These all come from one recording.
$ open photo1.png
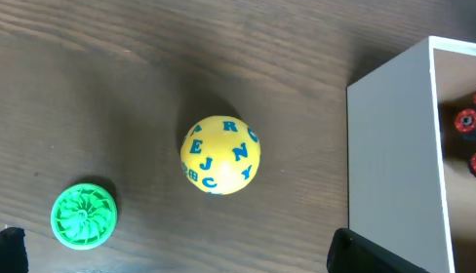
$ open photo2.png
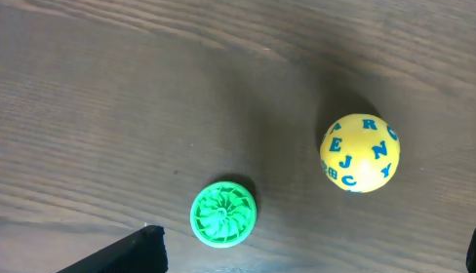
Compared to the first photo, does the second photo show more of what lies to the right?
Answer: No
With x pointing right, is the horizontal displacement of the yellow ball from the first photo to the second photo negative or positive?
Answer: Positive
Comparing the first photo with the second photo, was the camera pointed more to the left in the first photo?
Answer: No
